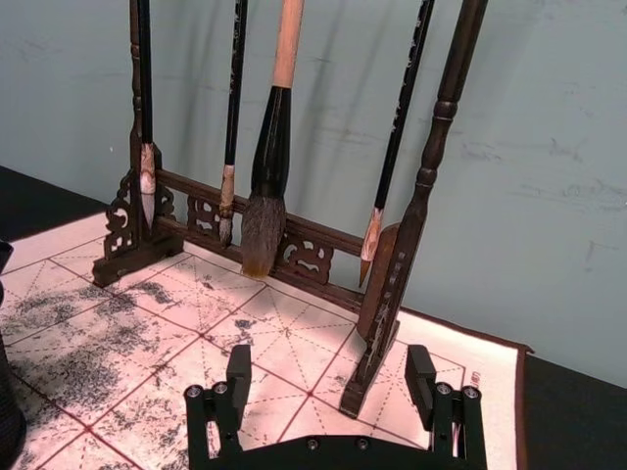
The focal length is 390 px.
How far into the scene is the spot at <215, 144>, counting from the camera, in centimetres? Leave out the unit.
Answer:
43.4
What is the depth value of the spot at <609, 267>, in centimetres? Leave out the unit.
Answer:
31.9
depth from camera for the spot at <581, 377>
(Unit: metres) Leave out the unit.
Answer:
0.334
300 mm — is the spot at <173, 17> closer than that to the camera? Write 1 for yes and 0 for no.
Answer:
0
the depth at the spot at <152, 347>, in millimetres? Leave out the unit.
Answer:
295
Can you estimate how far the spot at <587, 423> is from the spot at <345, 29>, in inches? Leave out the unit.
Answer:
14.7
